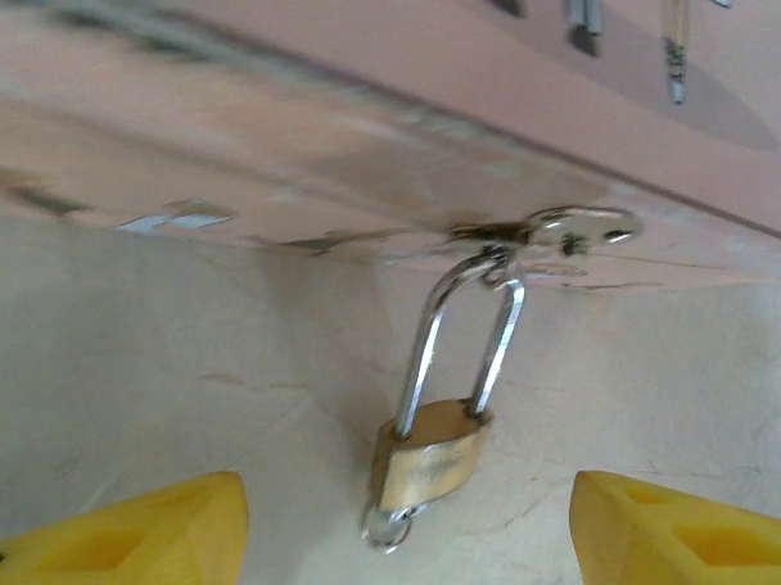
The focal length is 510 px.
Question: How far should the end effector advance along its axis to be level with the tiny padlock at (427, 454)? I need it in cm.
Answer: 2.3 cm

